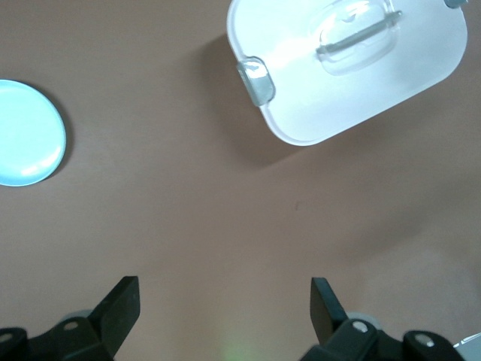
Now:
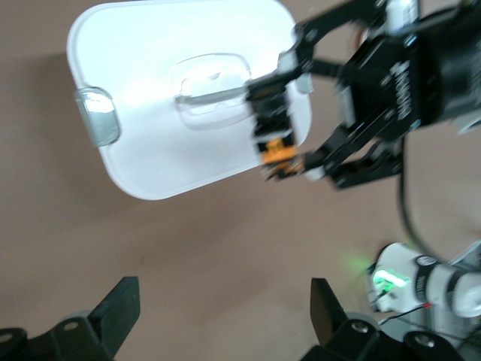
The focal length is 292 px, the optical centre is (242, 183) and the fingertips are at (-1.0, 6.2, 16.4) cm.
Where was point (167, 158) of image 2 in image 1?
[316, 106]
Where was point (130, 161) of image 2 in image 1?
[285, 113]
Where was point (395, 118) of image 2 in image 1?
out of view
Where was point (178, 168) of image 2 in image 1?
[327, 113]
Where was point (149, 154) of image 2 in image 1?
[300, 105]
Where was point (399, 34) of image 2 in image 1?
out of view
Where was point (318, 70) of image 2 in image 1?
out of view
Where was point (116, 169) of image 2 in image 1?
[274, 123]
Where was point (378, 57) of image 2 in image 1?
out of view
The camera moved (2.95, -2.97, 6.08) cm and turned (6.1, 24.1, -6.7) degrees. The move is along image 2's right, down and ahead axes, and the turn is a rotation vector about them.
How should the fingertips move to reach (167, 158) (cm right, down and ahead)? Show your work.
Match in image 1: (316, 106)
Lens distortion: small
With the camera's turn undone = (316, 106) rotated by (-6.1, -24.1, 6.7) degrees = (197, 142)
Disparity in x = 197 − 167 = 30 px
Pixels from centre = 197 − 242 = -45 px
Depth = (focal length × move right − pixels from centre × move ahead) / disparity = (292 × 2.95 − (-45) × 6.08) / 30 = (861.4 − (-273.6)) / 30 = 1135 / 30 = 37.8 cm
Right of the camera = (x − centre x) × depth / focal length = (167 − 242) × 37.8 / 292 = -9.7 cm
Down from the camera = (y − centre y) × depth / focal length = (158 − 183) × 37.8 / 292 = -3.2 cm
Offset = (right, down, depth) − fingertips = (-9.7, -3.2, 37.8) − (-1.0, 6.2, 16.4) = (-8.7, -9.4, 21.4) cm
Between the fingers? no
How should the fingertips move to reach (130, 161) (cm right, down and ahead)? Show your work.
Match in image 1: (285, 113)
Lens distortion: small
With the camera's turn undone = (285, 113) rotated by (-6.1, -24.1, 6.7) degrees = (167, 143)
Disparity in x = 167 − 130 = 37 px
Pixels from centre = 167 − 242 = -75 px
Depth = (focal length × move right − pixels from centre × move ahead) / disparity = (292 × 2.95 − (-75) × 6.08) / 37 = (861.4 − (-456)) / 37 = 1317.4 / 37 = 35.6 cm
Right of the camera ≈ -13.8 cm
Down from the camera ≈ -2.8 cm
Offset = (right, down, depth) − fingertips = (-13.8, -2.8, 35.6) − (-1.0, 6.2, 16.4) = (-12.8, -9.0, 19.2) cm
Between the fingers? no
